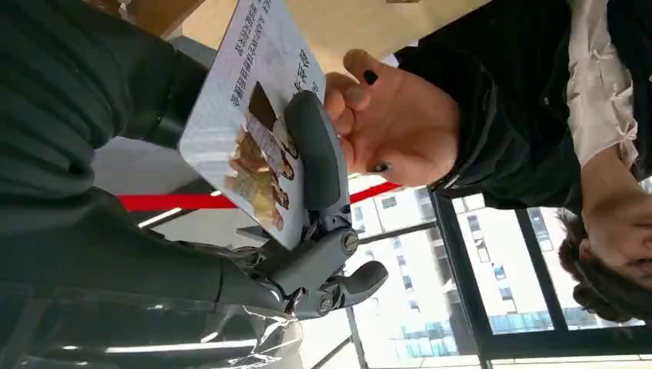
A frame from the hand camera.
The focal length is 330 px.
Give me the depth of point (515, 319). Give it in m. Leave out the unit.
2.88
Estimate the distance from the camera to point (454, 246). Give it in m. Leave out the unit.
3.09
Please tell me the depth of point (506, 337) as seen from the camera. Give it in m. Leave out the unit.
2.90
What's the range from the camera to point (580, 329) (m)? Leave out the unit.
2.62
